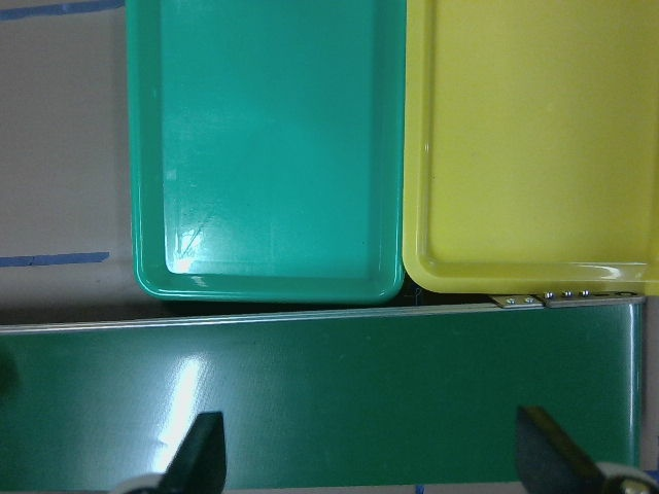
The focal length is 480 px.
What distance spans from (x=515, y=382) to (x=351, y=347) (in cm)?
13.8

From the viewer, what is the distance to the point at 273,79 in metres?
0.45

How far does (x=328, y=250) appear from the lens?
0.46 meters

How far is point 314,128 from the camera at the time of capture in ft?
1.47

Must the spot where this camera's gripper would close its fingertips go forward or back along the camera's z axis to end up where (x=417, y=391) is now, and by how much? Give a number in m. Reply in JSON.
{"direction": "forward", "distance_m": 0.241}

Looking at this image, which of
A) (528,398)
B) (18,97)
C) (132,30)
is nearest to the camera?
(528,398)

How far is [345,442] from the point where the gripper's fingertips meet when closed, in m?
0.27

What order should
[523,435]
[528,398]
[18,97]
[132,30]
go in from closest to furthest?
[523,435] < [528,398] < [132,30] < [18,97]

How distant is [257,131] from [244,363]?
21.3 centimetres

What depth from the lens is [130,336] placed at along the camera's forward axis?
1.337 feet

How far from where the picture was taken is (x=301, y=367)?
405mm

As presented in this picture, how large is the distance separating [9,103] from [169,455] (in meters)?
0.37

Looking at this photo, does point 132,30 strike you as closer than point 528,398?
No

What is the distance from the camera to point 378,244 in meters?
0.46

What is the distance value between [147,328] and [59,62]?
0.27 metres

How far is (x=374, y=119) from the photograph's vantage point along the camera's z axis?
442 millimetres

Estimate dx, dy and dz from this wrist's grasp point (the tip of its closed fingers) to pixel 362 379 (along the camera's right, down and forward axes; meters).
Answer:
(0.015, 0.054, 0.243)

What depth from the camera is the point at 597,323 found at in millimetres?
387

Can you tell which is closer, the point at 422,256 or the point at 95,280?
the point at 422,256

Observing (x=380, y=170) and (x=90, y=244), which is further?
(x=90, y=244)

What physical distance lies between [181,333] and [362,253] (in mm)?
179

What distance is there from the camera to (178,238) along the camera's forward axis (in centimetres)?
46.6

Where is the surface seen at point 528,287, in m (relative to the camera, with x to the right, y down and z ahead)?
(0.175, 0.036, 0.425)

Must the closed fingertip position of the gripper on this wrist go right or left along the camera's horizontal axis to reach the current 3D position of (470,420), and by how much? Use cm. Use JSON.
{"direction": "right", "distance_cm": 10.5}

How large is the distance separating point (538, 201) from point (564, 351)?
0.453 feet

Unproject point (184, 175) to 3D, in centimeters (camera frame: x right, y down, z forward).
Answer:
(-14.1, -6.9, 45.9)

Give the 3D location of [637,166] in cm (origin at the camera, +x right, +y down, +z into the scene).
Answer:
(27.9, -7.4, 43.5)
